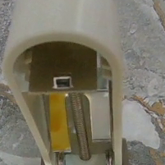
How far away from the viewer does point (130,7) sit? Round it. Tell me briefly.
It's roughly 5 inches from the lens.
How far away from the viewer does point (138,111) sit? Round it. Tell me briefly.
It's roughly 5 inches from the lens.
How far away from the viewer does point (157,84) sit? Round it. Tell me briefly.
It's roughly 5 inches from the lens.
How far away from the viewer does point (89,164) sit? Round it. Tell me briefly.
It's roughly 4 inches from the lens.
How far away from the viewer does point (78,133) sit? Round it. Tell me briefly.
It's roughly 3 inches from the lens.
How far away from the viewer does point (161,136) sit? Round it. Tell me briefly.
It's roughly 5 inches from the lens.
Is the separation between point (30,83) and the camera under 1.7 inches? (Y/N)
N.
